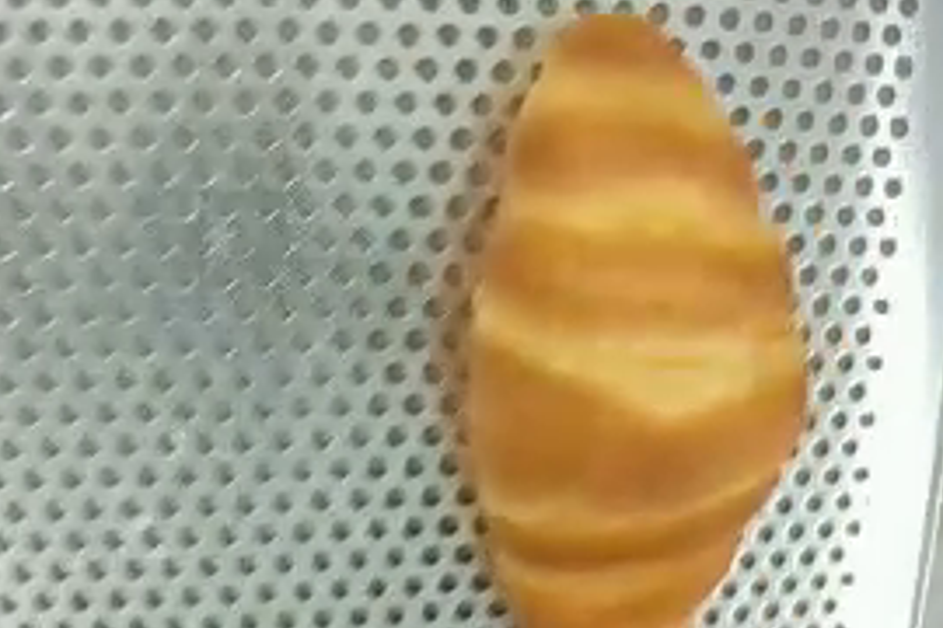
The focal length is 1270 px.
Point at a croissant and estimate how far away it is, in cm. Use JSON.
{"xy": [630, 361], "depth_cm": 22.6}
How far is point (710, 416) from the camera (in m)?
0.230
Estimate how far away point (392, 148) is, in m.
0.253
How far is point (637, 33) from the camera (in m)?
0.235
